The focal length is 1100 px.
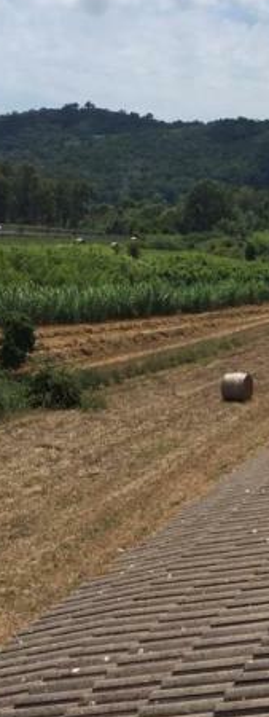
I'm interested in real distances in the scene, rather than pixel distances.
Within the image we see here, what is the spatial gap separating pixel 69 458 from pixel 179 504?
17.0 feet

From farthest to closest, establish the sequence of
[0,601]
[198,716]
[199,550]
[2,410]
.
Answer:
1. [2,410]
2. [0,601]
3. [199,550]
4. [198,716]

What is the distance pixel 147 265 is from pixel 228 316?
1379 cm

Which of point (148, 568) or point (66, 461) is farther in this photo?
point (66, 461)

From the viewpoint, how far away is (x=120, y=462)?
25630 mm

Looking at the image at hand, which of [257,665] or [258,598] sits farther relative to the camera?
[258,598]

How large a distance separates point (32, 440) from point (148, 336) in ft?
82.3

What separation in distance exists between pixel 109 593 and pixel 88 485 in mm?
13107

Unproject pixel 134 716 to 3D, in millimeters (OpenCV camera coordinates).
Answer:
(0, 2103, 6403)

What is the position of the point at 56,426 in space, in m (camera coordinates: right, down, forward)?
(-2.14, 1.86, 30.25)

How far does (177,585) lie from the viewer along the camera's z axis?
31.4 ft

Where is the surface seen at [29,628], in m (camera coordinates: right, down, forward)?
(-0.99, 2.53, 10.23)

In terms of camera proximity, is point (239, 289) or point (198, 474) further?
point (239, 289)

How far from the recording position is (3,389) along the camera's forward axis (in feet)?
110

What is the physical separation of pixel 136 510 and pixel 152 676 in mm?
14232

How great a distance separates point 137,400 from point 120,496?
13.0 m

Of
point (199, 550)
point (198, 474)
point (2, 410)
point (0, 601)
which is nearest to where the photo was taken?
point (199, 550)

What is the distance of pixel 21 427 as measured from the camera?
30093 millimetres

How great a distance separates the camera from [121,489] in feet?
75.2

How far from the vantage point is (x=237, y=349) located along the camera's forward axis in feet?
162

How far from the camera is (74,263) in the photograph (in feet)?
230

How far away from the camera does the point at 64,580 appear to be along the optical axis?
17184mm

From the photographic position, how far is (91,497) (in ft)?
73.6
